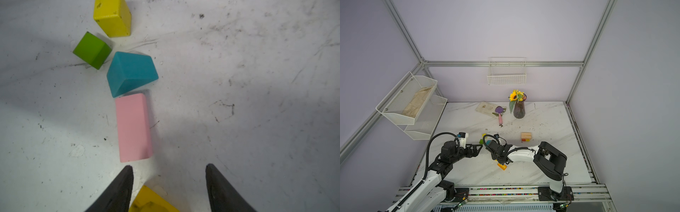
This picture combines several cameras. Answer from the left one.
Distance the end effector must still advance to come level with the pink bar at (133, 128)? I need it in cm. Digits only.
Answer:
3.3
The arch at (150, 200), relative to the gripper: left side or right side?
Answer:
left
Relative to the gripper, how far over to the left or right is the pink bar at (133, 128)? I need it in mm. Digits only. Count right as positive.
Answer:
-32
